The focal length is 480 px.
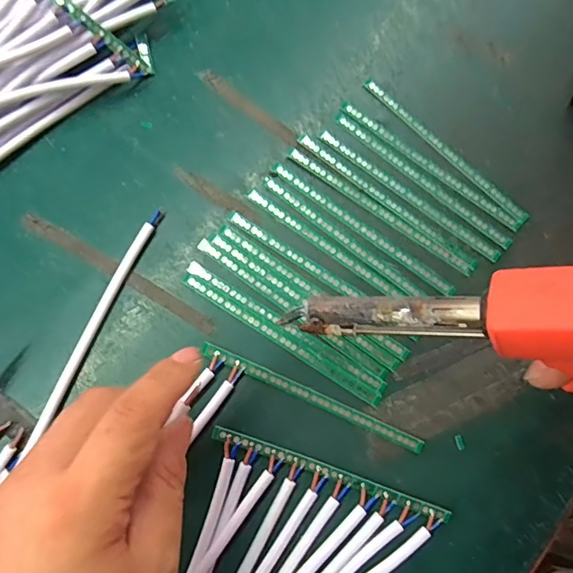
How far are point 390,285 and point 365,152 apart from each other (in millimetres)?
88

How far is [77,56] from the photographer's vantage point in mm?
297

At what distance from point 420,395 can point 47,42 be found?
0.310m

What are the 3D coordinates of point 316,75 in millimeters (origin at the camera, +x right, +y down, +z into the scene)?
(20, -142, 322)

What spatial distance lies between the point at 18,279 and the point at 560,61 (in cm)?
38.1

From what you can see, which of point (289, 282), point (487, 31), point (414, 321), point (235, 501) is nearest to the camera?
point (414, 321)

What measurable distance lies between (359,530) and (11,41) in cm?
35.1

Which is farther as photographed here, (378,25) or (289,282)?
(378,25)

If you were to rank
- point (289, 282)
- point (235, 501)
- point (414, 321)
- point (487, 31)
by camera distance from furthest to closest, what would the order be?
1. point (487, 31)
2. point (289, 282)
3. point (235, 501)
4. point (414, 321)

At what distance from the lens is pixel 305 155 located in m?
0.305

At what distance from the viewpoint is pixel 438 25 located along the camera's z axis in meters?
0.330

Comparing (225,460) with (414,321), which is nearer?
(414,321)

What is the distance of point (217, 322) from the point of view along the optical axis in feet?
0.924

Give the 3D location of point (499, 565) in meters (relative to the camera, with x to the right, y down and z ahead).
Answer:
(0.114, 0.150, 0.260)

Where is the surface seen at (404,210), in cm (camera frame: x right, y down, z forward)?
(7.3, -4.7, 29.8)

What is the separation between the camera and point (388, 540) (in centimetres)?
25.6

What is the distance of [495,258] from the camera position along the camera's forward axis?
11.53 inches

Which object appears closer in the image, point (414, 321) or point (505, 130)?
point (414, 321)

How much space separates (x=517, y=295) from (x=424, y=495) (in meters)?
0.147

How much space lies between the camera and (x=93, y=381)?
0.899 feet

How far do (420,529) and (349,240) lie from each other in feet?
0.544

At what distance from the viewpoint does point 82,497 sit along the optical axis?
15.3 cm

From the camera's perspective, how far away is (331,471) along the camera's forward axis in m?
0.263
